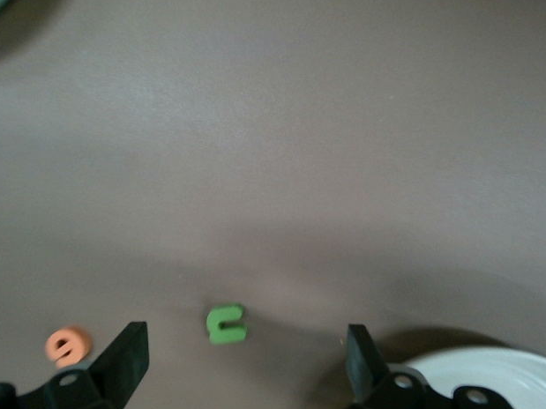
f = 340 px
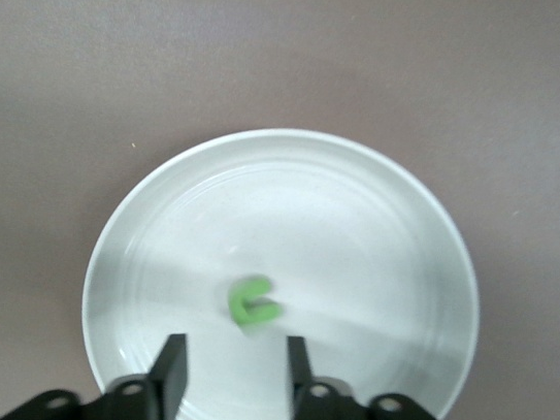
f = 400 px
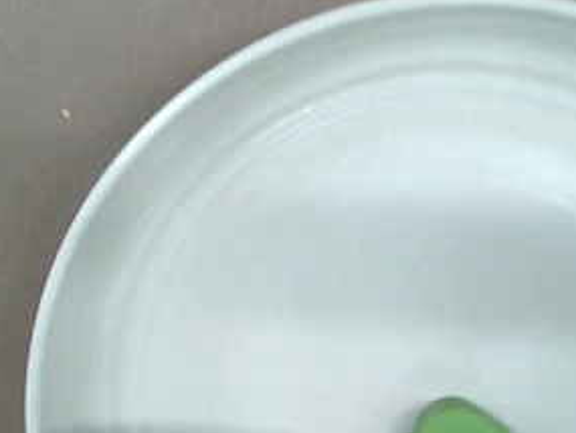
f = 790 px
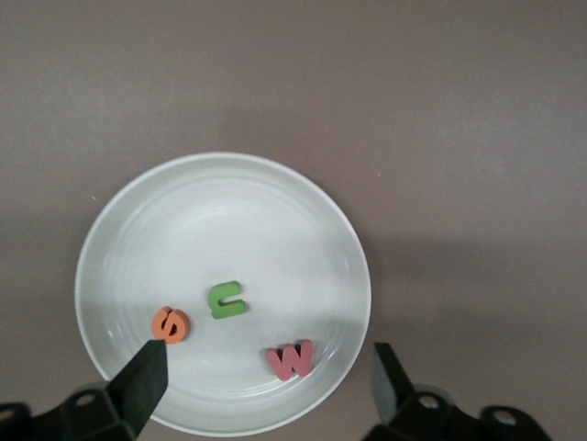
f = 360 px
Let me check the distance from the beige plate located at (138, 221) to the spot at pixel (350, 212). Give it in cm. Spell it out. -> Fifteen centimetres.
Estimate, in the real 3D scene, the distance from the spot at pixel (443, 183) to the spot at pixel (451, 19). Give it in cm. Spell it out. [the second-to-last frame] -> Four centimetres.
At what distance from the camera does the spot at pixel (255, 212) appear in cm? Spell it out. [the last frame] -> Twenty-five centimetres.
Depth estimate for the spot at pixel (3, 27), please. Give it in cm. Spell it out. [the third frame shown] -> Nineteen centimetres.
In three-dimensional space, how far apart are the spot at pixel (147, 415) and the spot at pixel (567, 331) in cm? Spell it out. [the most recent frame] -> Thirty centimetres.
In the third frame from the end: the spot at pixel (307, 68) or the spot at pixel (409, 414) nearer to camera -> The spot at pixel (409, 414).
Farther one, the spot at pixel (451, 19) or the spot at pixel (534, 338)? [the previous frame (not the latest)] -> The spot at pixel (534, 338).
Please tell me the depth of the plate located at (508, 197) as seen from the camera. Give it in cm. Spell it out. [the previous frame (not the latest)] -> Nineteen centimetres.
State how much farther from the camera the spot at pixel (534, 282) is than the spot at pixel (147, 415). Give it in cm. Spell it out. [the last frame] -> Fourteen centimetres.
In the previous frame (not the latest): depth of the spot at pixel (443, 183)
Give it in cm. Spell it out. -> Nineteen centimetres.
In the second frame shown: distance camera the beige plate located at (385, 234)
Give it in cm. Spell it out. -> Twenty-one centimetres.
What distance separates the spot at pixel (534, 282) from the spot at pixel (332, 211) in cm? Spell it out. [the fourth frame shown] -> Seventeen centimetres.
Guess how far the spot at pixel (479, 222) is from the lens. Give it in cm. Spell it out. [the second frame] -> Twenty-two centimetres.
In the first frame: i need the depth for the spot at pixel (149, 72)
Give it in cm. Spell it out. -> Twenty-two centimetres.
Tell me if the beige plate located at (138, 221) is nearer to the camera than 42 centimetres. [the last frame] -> Yes.
